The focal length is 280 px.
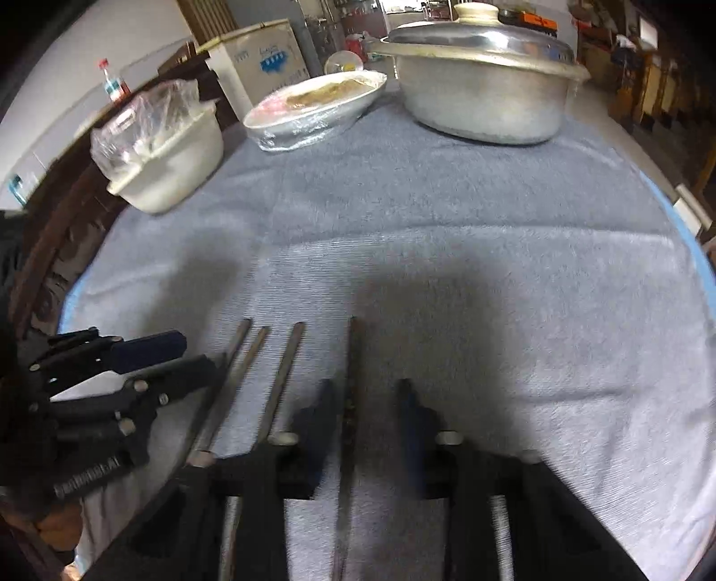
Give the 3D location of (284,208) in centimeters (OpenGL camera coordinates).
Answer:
(-6.1, 8.4, -19.9)

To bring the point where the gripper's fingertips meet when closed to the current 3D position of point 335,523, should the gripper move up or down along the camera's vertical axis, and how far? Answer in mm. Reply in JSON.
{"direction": "down", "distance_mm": 59}

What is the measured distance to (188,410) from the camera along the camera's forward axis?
0.140m

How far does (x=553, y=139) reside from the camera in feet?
0.620

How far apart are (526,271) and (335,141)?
21.8 centimetres

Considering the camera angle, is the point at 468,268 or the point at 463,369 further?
the point at 468,268

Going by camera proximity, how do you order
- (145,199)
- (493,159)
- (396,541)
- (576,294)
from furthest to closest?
(145,199)
(493,159)
(576,294)
(396,541)

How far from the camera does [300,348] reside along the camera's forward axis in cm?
14.3

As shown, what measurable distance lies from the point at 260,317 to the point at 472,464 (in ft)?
0.449

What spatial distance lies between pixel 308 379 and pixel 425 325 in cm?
6.5

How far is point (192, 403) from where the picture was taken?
0.464 ft

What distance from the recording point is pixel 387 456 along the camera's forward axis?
0.365 feet

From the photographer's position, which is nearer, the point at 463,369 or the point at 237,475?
the point at 237,475

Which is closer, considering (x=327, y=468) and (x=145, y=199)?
(x=327, y=468)

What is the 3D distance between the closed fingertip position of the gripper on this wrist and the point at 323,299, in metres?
0.056

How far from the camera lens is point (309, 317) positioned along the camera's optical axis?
0.150m

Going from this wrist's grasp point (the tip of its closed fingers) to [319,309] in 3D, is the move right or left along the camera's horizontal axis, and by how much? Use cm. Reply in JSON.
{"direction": "left", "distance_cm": 2.5}

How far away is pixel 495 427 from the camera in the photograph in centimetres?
10.6

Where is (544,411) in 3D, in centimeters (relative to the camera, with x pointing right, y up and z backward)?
(8.5, -4.5, -10.3)

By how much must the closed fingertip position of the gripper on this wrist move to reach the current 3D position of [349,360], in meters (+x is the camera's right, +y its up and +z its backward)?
(-0.008, 0.014, -0.006)

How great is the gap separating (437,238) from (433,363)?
0.251ft

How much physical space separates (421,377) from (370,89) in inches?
12.59

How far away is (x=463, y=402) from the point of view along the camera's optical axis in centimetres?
11.5

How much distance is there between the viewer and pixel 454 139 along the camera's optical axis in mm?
205

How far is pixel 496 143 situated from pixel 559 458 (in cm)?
24.9

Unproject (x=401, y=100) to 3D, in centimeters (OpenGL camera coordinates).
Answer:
(4.9, 27.0, -26.5)

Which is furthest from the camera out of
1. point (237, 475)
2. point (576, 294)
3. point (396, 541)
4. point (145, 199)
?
point (145, 199)
